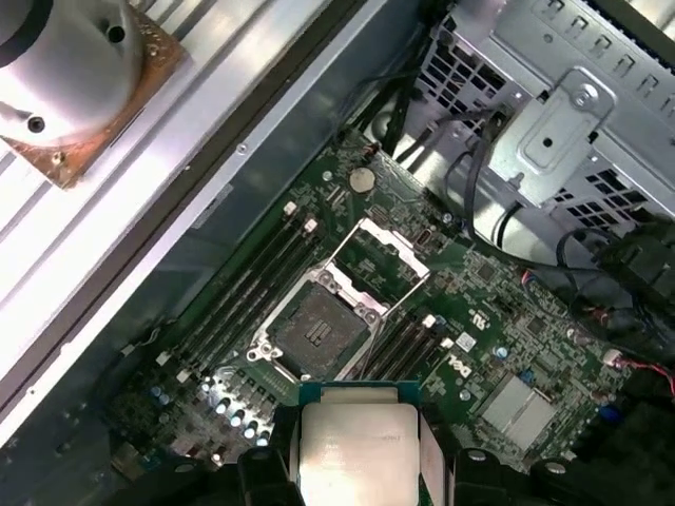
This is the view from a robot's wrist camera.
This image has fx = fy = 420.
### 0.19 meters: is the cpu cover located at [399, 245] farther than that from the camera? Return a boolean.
True

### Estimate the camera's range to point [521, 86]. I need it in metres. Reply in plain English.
Roughly 0.259 meters from the viewpoint.

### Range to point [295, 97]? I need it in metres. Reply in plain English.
It's 0.185 meters away.

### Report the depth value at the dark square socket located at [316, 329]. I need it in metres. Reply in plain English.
0.326 meters from the camera.

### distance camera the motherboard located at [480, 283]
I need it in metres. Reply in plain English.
Roughly 0.333 meters.

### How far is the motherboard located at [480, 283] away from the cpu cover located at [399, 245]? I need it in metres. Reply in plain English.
Just about 0.092 meters.

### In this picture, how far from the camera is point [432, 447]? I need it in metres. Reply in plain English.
0.127 meters.

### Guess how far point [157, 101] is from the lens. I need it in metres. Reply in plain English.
Looks like 0.355 meters.

